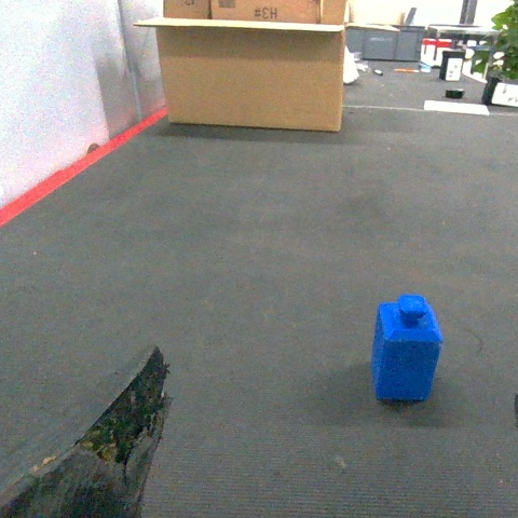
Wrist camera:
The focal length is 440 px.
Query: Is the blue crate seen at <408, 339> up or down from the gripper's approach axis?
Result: For pointing at the blue crate seen at <408, 339>, the required vertical shift in the end effector's frame is down.
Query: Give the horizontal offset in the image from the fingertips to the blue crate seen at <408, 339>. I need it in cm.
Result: The sideways correction needed to align the end effector with the blue crate seen at <408, 339> is 6.2 centimetres to the right.
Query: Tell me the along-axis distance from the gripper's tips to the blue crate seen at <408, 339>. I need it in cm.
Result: Depth-wise, along the approach, the blue crate seen at <408, 339> lies in front of the fingers by 18.6 centimetres.
